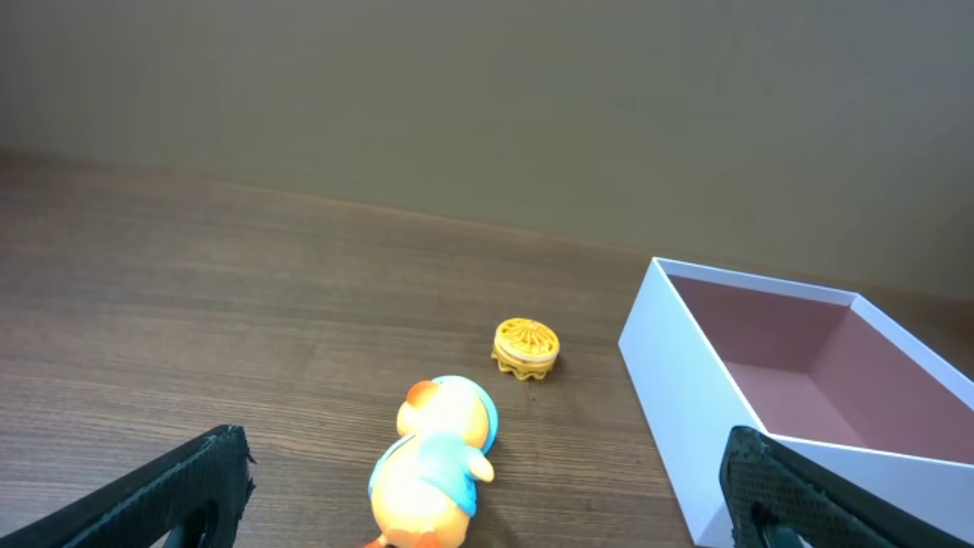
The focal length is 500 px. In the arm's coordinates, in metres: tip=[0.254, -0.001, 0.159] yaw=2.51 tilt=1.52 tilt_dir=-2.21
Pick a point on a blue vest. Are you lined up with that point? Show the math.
Blue vest: at (434, 472)
Where the gripper would land if it went straight down: below the image
Error right in the image ≈ 0.000 m
Error up in the image ≈ 0.092 m
Image right, in the arm's axes = (cos(yaw), sin(yaw)) = (cos(2.51), sin(2.51)) = (-0.807, 0.590)
Image up, in the arm's axes = (-sin(yaw), cos(yaw)) = (-0.590, -0.807)
Move = error right · image right + error up · image up = 0.000 · (-0.807, 0.590) + 0.092 · (-0.590, -0.807) = (-0.054, -0.074) m
Goal = tip + move = (0.254, -0.001) + (-0.054, -0.074) = (0.200, -0.075) m
Length of the move = √((-0.054)² + (-0.074)²) = 0.092 m
Lined up (within 0.02 m)? 0.092 ≥ 0.02, so no
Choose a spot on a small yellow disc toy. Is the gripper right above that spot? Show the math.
Small yellow disc toy: at (527, 346)
Where the gripper would land if it went straight down: below the image
Error right in the image ≈ 0.061 m
Error up in the image ≈ 0.239 m
Image right, in the arm's axes = (cos(yaw), sin(yaw)) = (cos(2.51), sin(2.51)) = (-0.807, 0.590)
Image up, in the arm's axes = (-sin(yaw), cos(yaw)) = (-0.590, -0.807)
Move = error right · image right + error up · image up = 0.061 · (-0.807, 0.590) + 0.239 · (-0.590, -0.807) = (-0.190, -0.157) m
Goal = tip + move = (0.254, -0.001) + (-0.190, -0.157) = (0.064, -0.158) m
Length of the move = √((-0.190)² + (-0.157)²) = 0.246 m
Lined up (within 0.02 m)? 0.246 ≥ 0.02, so no
